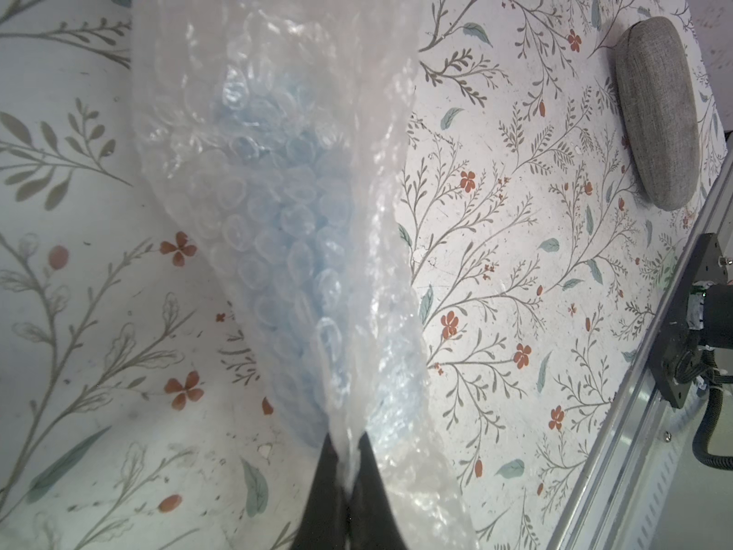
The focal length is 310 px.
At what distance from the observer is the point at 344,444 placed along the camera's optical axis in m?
0.083

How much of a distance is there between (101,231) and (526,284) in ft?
0.824

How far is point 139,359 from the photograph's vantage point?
0.113 meters

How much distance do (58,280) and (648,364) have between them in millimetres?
457

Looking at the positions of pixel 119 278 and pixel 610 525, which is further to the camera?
pixel 610 525

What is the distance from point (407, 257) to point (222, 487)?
13.5 cm

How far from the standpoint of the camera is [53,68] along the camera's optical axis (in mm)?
102

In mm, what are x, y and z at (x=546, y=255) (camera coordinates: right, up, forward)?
(141, 14, 248)

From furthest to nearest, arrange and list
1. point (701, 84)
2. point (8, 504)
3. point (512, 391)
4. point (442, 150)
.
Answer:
1. point (701, 84)
2. point (512, 391)
3. point (442, 150)
4. point (8, 504)

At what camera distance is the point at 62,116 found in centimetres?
10.3

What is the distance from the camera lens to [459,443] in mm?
198

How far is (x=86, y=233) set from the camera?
0.348ft

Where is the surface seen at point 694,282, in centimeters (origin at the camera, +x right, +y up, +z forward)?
(36.1, -0.7, 35.4)

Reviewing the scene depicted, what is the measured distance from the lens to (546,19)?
247mm

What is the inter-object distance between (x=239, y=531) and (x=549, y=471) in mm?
232

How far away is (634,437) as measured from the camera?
1.000ft

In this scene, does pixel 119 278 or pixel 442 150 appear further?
pixel 442 150

